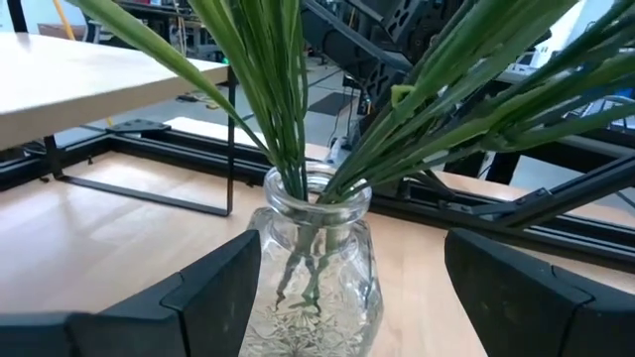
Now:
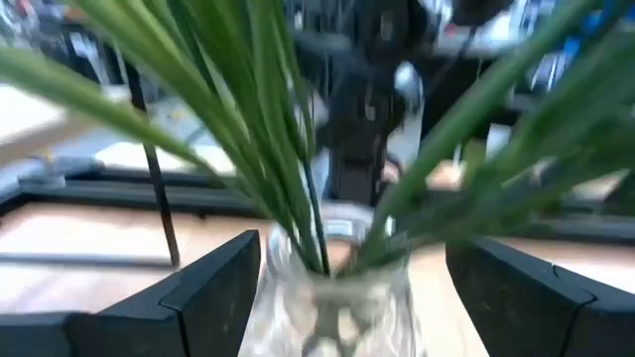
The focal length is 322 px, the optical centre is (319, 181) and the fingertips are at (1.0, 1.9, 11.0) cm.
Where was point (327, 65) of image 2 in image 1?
[379, 72]
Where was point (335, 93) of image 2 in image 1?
[381, 95]
